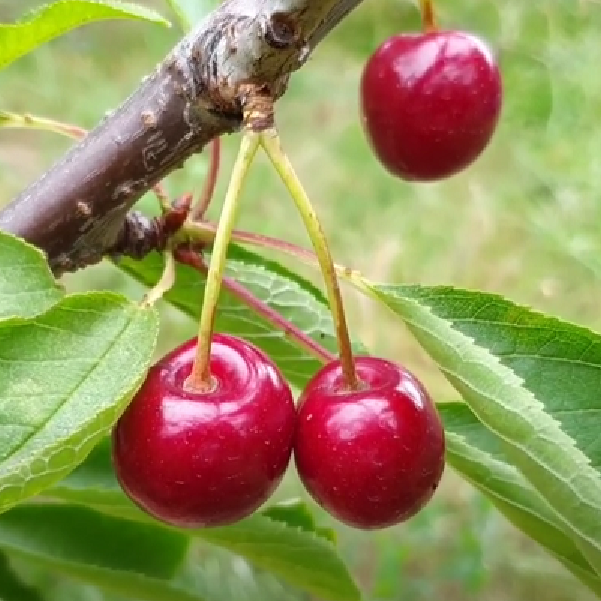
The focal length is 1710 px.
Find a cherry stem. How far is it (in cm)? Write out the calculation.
Position in the image: (318, 251)
Edges: (273, 128), (360, 385)
Apparent size = sqrt((360 - 273)**2 + (385 - 128)**2) = 271 px
Real size ~ 3.3 cm
Depth = focal length * real size / apparent size = 1710 * 3.3 / 271 = 20.8 cm
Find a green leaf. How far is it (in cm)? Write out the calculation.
Position in the image: (242, 315)
Edges: (125, 258), (336, 342)
Apparent size = sqrt((336 - 125)**2 + (342 - 258)**2) = 227 px
Real size ~ 3.5 cm
Depth = focal length * real size / apparent size = 1710 * 3.5 / 227 = 26.4 cm
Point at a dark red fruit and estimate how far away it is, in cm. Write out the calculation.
Position in the image: (206, 436)
Edges: (143, 508), (273, 363)
Apparent size = sqrt((273 - 143)**2 + (508 - 363)**2) = 195 px
Real size ~ 2.3 cm
Depth = focal length * real size / apparent size = 1710 * 2.3 / 195 = 20.2 cm
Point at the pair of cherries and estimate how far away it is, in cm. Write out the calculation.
Position in the image: (272, 427)
Edges: (113, 436), (442, 442)
Apparent size = sqrt((442 - 113)**2 + (442 - 436)**2) = 329 px
Real size ~ 4.0 cm
Depth = focal length * real size / apparent size = 1710 * 4.0 / 329 = 20.8 cm
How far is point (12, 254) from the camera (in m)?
0.220
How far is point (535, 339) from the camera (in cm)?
21.0
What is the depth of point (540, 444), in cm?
19.5
